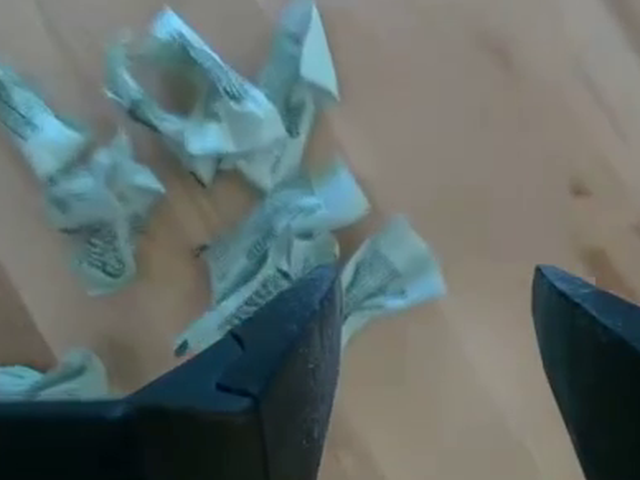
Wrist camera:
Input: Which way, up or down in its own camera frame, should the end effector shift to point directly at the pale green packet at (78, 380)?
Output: Down.
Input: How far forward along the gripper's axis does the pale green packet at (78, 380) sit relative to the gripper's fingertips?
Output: 2.2 inches.
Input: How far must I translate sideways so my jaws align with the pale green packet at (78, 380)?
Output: Left 4.8 inches.
